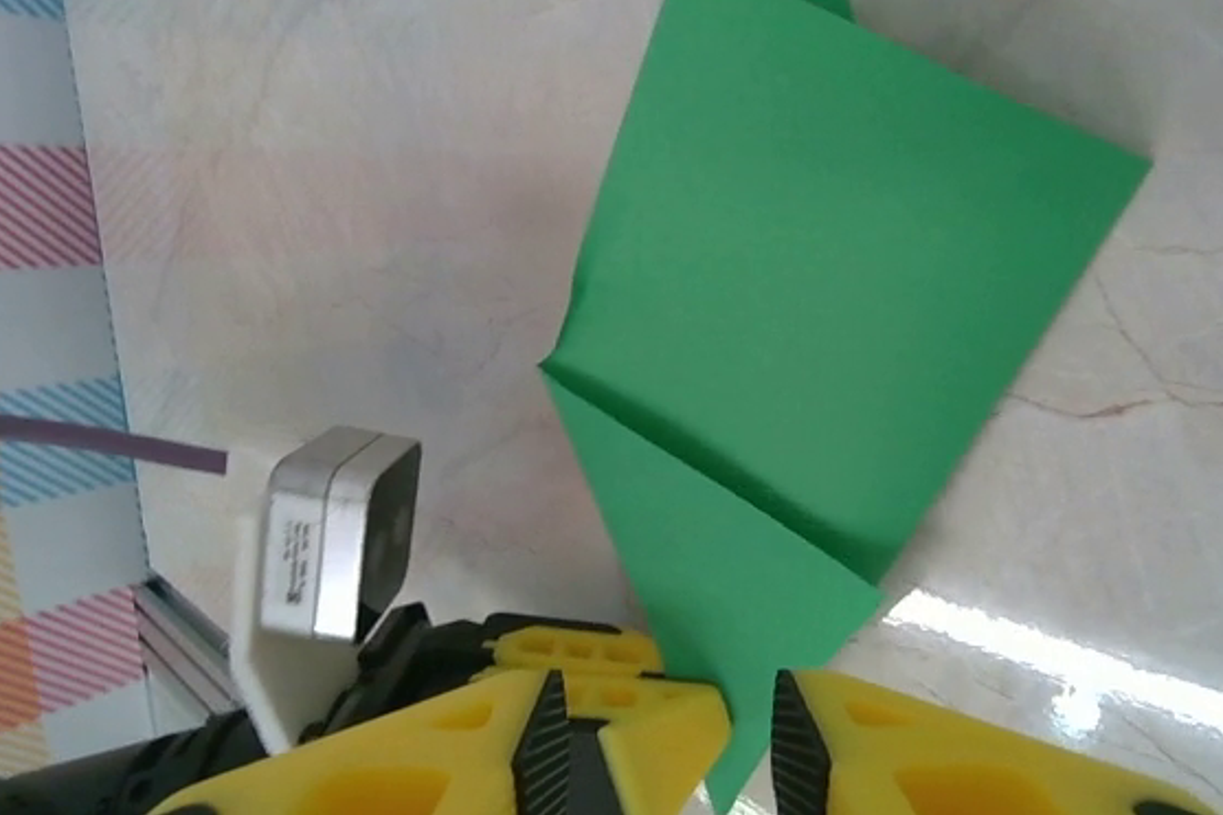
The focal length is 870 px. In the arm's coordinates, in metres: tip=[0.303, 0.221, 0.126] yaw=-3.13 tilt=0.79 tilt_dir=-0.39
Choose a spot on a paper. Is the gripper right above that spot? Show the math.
Paper: pixel (837, 240)
Where the gripper would land: (1050, 480)
Error right in the picture ≈ -0.043 m
Error up in the picture ≈ 0.049 m
Picture right, in the arm's axes = (cos(yaw), sin(yaw)) = (cos(-3.13), sin(-3.13)) = (-1.000, -0.012)
Picture up, in the arm's axes = (-sin(yaw), cos(yaw)) = (0.012, -1.000)
Move = error right · picture right + error up · picture up = -0.043 · (-1.000, -0.012) + 0.049 · (0.012, -1.000) = (0.044, -0.048) m
Target = tip + move = (0.303, 0.221) + (0.044, -0.048) = (0.347, 0.173) m
Distance to move = √(0.044² + (-0.048)²) = 0.065 m
Lined up (within 0.02 m)? 0.065 ≥ 0.02, so no
